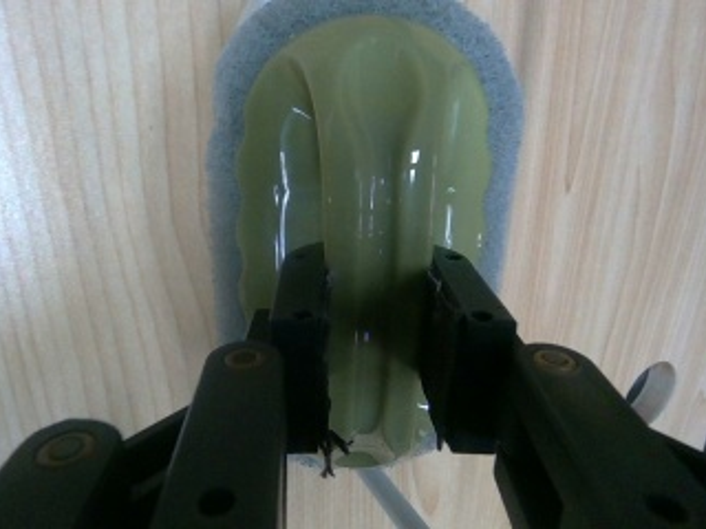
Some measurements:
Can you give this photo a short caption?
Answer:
Robot gripper on a green-handled scrubber
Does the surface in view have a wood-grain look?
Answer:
Yes, the surface is pale with a visible wood grain.
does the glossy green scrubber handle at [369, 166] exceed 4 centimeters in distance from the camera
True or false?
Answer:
true
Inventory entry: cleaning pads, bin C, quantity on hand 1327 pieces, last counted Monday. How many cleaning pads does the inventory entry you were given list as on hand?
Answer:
1327 pieces
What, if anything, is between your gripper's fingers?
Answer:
A glossy green plastic handle with a grey-blue sponge-like pad beneath it is between my fingers.
